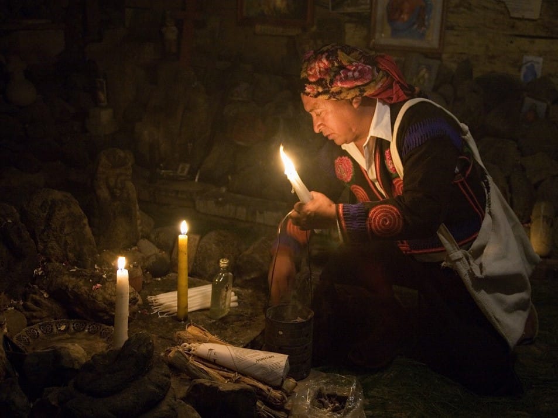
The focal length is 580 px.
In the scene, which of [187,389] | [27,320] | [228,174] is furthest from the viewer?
[228,174]

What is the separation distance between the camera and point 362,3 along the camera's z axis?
6.80 m

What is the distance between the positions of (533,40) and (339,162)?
4338mm

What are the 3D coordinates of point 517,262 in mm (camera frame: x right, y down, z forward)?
(1441, 325, 3521)

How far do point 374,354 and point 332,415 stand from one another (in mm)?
719

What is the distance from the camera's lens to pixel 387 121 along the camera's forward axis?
336 centimetres

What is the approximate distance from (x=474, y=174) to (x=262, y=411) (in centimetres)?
185

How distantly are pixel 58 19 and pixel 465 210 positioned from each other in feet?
19.1

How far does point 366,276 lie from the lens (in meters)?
3.84

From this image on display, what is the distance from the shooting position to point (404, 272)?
3.74 metres

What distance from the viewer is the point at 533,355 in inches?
155

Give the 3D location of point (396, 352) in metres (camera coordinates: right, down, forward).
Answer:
(0.75, 0.93, 3.75)

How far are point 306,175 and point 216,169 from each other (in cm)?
265

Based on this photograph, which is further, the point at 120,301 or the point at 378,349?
the point at 378,349

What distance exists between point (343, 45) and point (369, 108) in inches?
15.1

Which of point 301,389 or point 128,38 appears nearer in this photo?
point 301,389

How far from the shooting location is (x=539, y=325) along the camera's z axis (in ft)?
14.5

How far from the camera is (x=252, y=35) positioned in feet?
23.4

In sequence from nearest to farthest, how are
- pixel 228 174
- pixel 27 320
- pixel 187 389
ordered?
pixel 187 389 < pixel 27 320 < pixel 228 174

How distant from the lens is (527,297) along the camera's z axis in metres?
3.64

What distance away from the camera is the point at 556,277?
5.41m

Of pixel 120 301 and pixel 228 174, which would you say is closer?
pixel 120 301

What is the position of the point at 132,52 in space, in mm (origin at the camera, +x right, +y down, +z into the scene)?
(-1789, -1918, 7137)
